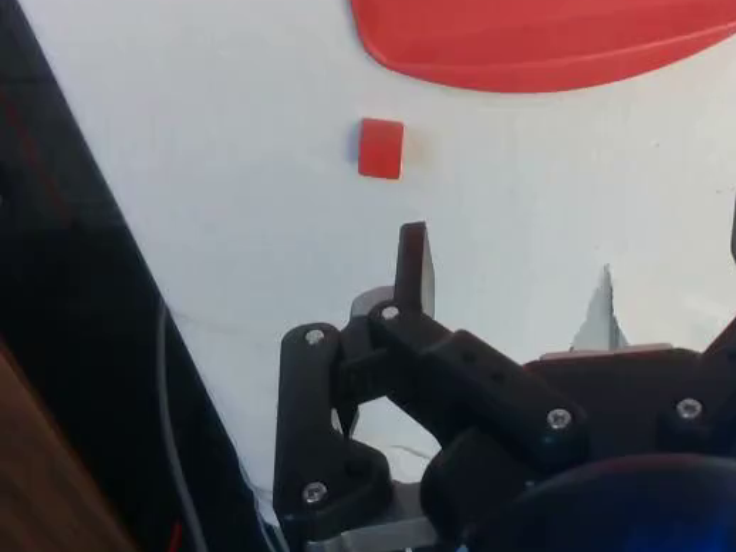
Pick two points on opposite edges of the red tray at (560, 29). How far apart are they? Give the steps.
Actual size ≈ 22.9 cm
Opposite edges: (358, 35), (731, 35)
Apparent size = 731 - 358 = 373 px
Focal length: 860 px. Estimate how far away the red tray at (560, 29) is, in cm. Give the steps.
Distance = focal length × actual size / apparent size = 860 × 22.9 / 373 = 52.8 cm
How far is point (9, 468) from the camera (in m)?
1.01
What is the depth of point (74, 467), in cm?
100.5
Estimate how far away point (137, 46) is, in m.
0.57
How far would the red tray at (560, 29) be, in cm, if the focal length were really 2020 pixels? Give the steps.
Distance = focal length × actual size / apparent size = 2020 × 22.9 / 373 = 124.0 cm
